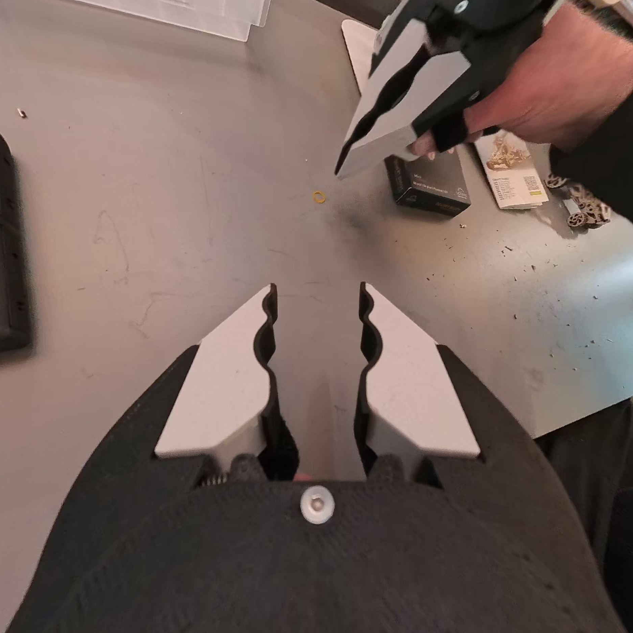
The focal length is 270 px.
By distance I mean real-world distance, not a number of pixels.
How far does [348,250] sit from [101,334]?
192mm

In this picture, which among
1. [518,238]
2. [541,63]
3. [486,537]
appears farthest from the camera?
[518,238]

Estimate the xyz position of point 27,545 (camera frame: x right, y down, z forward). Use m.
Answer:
(-0.128, 0.102, 0.124)

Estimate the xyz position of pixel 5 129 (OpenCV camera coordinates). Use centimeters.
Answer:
(-19.4, -11.7, 17.3)

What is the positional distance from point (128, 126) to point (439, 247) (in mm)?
300

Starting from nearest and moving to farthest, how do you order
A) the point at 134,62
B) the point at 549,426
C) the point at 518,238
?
1. the point at 134,62
2. the point at 549,426
3. the point at 518,238

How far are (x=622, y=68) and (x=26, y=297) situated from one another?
379mm

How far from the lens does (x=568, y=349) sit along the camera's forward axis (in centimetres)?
33.5

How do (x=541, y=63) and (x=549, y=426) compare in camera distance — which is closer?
(x=541, y=63)

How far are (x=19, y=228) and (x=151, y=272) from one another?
2.71 inches

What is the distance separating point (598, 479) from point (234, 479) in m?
0.405

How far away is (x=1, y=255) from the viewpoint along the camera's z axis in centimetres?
13.8

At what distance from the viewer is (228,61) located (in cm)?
26.5

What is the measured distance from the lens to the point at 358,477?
189mm

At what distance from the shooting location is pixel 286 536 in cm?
4.6

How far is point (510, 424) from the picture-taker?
6.6cm

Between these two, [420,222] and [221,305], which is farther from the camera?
[420,222]

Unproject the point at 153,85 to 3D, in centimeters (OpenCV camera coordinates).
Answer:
(-13.3, -18.8, 22.4)

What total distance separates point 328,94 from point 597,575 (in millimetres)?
396

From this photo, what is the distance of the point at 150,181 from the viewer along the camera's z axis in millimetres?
198

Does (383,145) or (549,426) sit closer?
(383,145)

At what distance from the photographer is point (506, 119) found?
0.191m

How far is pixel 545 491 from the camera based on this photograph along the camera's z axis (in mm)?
54
